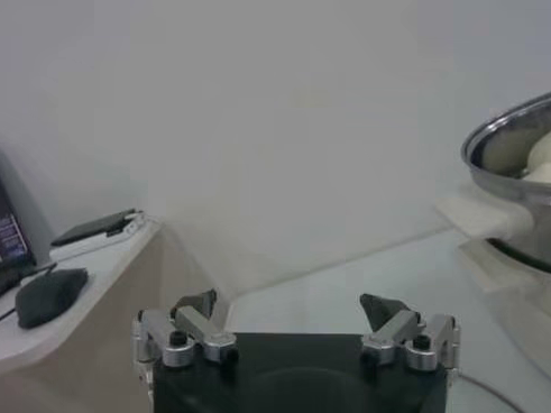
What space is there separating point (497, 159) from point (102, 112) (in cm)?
60.2

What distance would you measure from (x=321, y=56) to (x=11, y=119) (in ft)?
1.82

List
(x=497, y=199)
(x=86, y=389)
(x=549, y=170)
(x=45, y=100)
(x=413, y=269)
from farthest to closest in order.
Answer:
(x=86, y=389) > (x=45, y=100) > (x=413, y=269) > (x=549, y=170) > (x=497, y=199)

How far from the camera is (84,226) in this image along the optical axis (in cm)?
68.7

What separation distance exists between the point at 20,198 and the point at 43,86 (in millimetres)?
220

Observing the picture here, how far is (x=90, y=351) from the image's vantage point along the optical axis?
0.81 metres

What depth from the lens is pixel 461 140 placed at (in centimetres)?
60.6

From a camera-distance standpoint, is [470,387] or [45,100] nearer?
[470,387]

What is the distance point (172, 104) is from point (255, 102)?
0.14m

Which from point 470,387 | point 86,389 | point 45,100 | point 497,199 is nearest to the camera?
point 497,199

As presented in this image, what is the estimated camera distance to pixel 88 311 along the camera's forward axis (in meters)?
0.43

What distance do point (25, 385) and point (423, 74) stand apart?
1076mm

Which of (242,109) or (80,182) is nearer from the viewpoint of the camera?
(242,109)

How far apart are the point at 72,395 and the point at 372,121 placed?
90.1 centimetres

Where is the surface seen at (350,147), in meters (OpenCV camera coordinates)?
(0.126, -0.099, 0.622)

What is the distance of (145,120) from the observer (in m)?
0.64

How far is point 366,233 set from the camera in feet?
2.18

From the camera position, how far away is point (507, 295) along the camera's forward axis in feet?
1.01

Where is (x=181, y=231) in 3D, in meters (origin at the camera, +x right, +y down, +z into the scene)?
(-0.178, 0.048, 0.697)

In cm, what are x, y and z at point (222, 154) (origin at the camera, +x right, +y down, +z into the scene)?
(-9.2, -9.0, 64.3)

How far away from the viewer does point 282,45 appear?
0.58 m

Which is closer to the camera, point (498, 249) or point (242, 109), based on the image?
point (498, 249)

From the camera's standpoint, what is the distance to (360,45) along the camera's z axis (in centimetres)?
57.1
